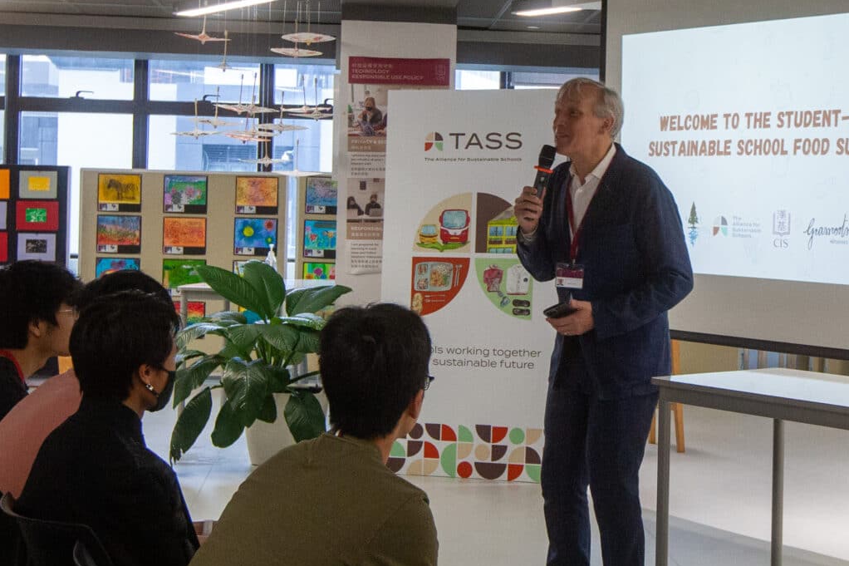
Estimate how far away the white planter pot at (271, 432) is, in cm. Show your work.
Edges: (285, 395), (252, 467)
Actual size ~ 39.1 cm
Apparent size = sqrt((285 - 252)**2 + (467 - 395)**2) = 79 px
Focal length ~ 1320 px
Distance from the camera = focal length * actual size / apparent size = 1320 * 39.1 / 79 = 653.3 cm
